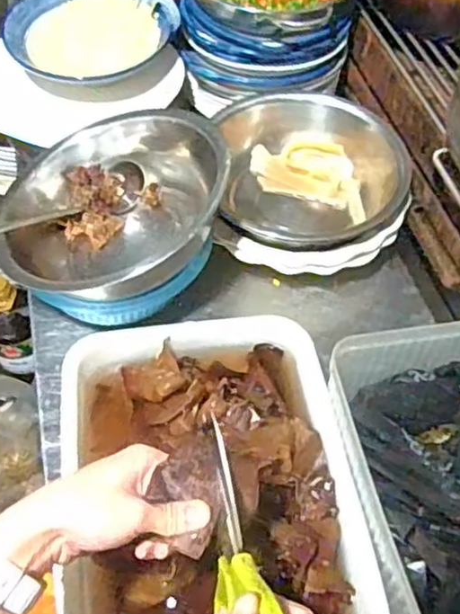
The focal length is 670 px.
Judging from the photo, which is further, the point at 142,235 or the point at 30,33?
the point at 30,33

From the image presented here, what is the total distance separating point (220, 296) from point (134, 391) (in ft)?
0.697

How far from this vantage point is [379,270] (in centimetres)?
90.7

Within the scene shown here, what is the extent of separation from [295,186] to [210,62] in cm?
21.7

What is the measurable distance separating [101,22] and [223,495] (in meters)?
0.753

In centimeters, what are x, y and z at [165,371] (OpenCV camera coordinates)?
(-6.9, 6.8, 71.1)

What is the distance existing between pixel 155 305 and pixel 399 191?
13.15 inches

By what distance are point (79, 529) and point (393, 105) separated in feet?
2.510

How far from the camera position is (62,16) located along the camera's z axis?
95.1 cm

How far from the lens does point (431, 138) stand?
35.28 inches

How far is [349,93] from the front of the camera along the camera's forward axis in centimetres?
106.0

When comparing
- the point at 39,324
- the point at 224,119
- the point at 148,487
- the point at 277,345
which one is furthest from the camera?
the point at 224,119

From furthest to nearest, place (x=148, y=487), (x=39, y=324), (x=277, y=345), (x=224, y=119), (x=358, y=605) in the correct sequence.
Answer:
(x=224, y=119) > (x=39, y=324) > (x=277, y=345) > (x=358, y=605) > (x=148, y=487)

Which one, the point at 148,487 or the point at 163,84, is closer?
the point at 148,487

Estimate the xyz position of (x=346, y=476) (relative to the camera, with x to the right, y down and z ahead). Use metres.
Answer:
(0.105, 0.153, 0.628)

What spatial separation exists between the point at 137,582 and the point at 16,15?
783mm

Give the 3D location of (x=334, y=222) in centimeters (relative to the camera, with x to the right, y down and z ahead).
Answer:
(14.3, -11.7, 92.9)

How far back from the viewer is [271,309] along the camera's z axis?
86.7 cm

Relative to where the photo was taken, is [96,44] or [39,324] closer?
[39,324]

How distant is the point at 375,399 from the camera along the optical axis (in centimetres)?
61.0

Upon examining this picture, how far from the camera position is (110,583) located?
58.7 cm

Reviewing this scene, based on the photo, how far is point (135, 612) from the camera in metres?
0.586

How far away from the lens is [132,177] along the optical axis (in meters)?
0.878
